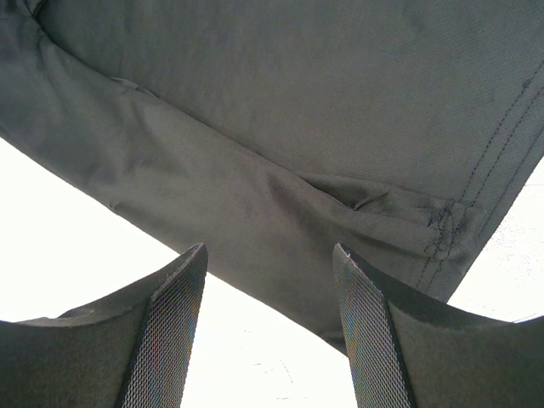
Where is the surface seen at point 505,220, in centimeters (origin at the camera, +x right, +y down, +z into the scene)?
(12.5, 0.7, 17.7)

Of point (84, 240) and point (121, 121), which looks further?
point (84, 240)

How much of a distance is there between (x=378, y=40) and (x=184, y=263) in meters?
0.162

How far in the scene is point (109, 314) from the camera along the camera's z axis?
2.85 inches

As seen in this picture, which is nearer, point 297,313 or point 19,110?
point 297,313

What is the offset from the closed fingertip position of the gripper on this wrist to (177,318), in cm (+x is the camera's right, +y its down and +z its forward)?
(-2.8, 1.5, -4.6)

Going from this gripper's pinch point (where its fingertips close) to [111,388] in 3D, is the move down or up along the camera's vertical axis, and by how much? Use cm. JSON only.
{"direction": "down", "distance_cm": 1.7}

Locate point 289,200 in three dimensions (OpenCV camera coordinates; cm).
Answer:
(1.1, -0.5, 21.7)

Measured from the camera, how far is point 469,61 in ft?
0.569

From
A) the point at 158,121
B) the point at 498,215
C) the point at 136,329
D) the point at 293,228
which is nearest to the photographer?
the point at 136,329

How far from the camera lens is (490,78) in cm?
17.1

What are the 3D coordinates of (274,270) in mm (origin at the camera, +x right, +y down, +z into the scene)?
(1, 43, 227)

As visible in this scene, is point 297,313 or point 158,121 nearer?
point 297,313

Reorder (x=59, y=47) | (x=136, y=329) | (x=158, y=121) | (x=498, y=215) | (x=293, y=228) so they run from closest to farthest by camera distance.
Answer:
(x=136, y=329) < (x=498, y=215) < (x=293, y=228) < (x=158, y=121) < (x=59, y=47)

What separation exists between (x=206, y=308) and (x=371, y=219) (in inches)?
5.47

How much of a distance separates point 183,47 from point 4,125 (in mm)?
202

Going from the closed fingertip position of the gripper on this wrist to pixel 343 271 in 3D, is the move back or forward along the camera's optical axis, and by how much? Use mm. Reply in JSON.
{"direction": "back", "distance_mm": 22}

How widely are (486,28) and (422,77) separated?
0.119 ft

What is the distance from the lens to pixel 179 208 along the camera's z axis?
247 mm

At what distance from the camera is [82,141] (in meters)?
0.272

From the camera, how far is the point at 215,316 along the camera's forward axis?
249 mm

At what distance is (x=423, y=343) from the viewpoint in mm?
60

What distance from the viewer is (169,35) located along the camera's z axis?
23.3 centimetres

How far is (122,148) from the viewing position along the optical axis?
258mm

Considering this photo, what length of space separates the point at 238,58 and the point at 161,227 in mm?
134

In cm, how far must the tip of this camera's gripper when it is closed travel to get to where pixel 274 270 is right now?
8.1

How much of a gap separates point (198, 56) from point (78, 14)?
117mm
